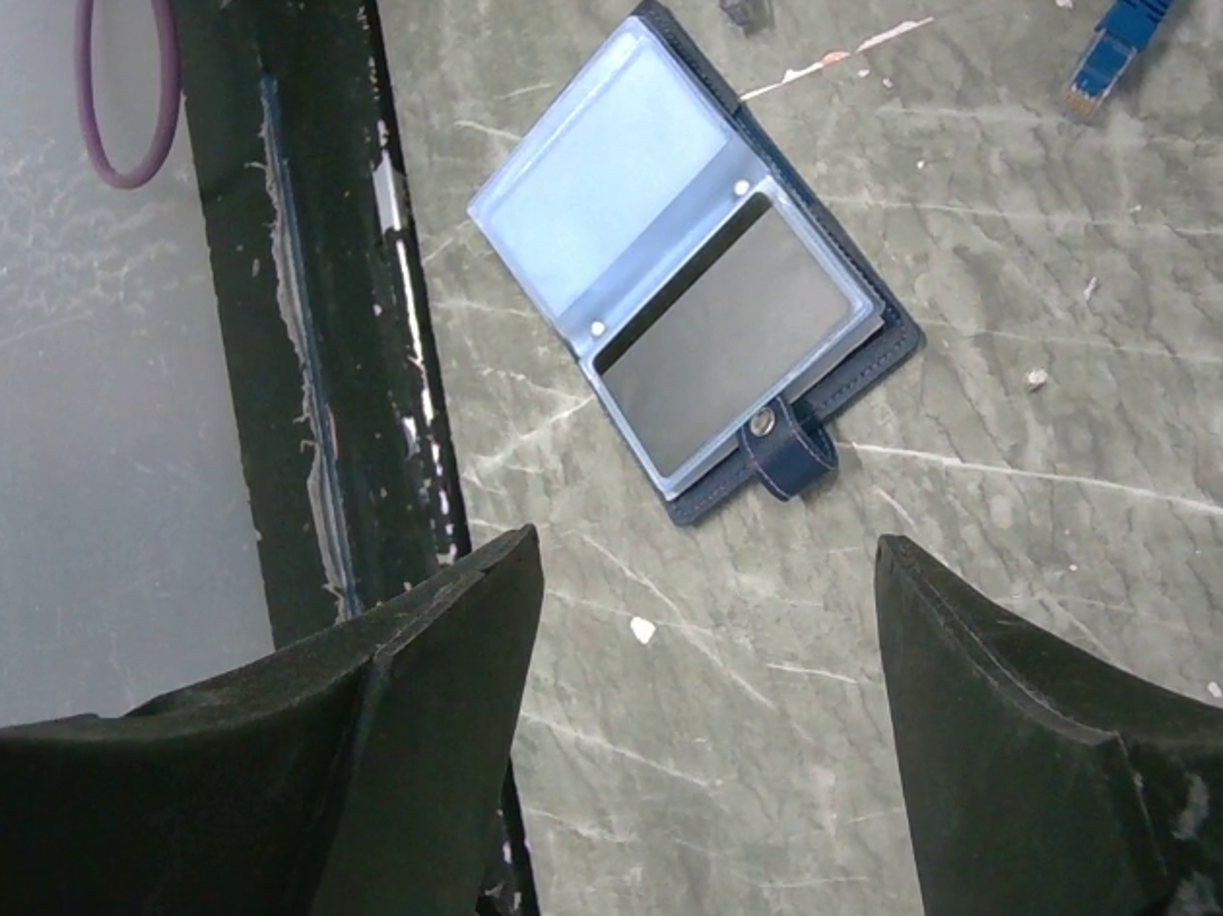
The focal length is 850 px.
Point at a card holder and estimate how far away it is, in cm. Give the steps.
Pixel: (728, 319)
Edge pixels: (577, 358), (804, 185)
Size in pixels = √((804 − 577)² + (358 − 185)²) = 285 px
True size ≈ 10.0 cm
Distance = focal length × true size ÷ size in pixels = 850 × 10.0 ÷ 285 = 29.8 cm
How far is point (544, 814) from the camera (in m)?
0.327
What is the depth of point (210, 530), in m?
0.403
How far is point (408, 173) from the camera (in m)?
0.350
